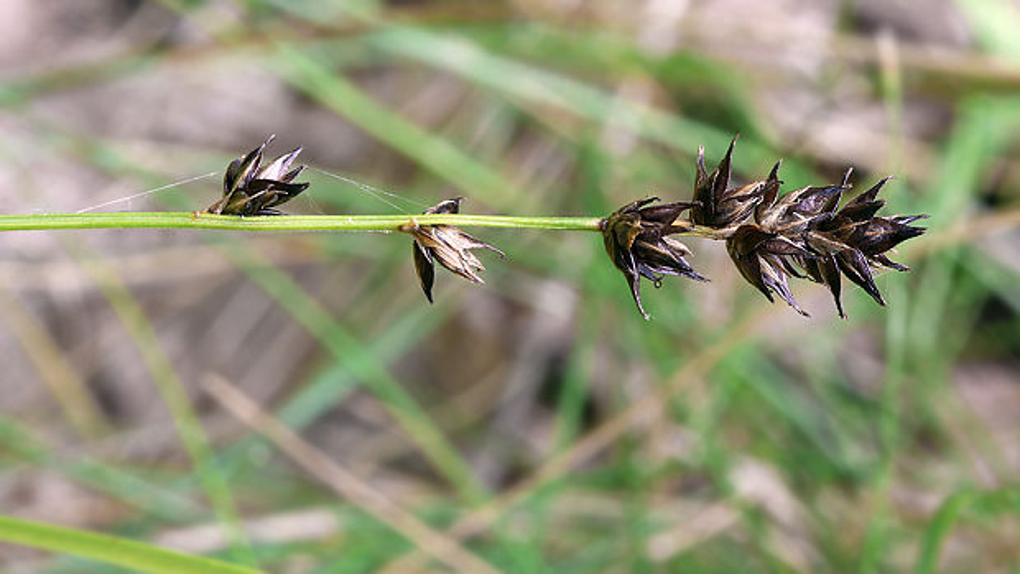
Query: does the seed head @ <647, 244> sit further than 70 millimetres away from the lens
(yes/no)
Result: yes
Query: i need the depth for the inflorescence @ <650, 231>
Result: 9.8 centimetres
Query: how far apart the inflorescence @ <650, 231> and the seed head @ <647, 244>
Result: 0.1 centimetres
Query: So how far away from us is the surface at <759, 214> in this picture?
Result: 10.2 centimetres
